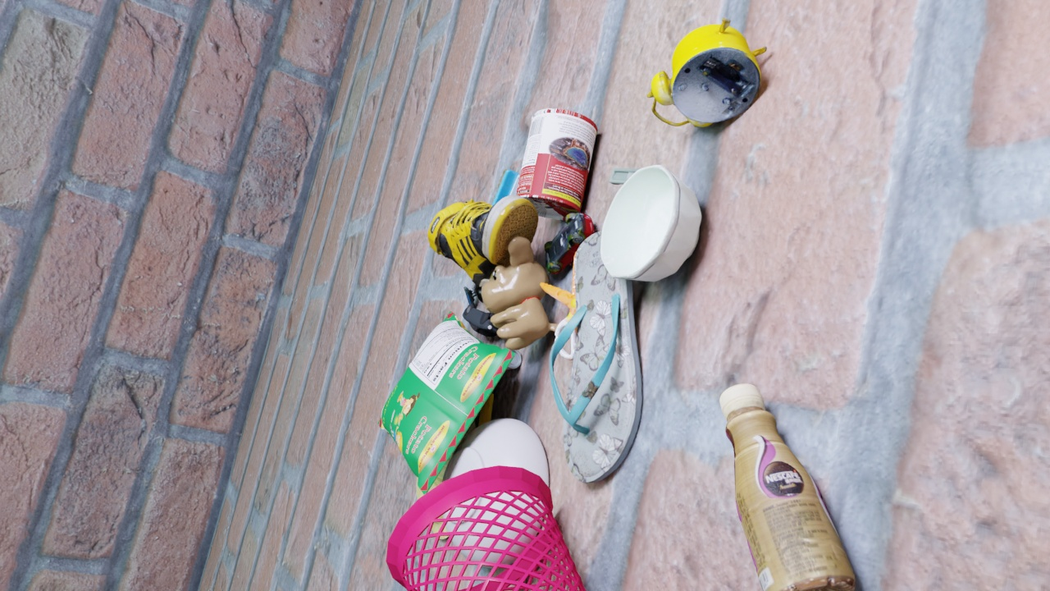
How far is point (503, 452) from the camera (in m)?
0.863
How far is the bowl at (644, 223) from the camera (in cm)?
74.9
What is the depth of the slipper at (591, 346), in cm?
77.8
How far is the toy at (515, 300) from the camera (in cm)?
93.0
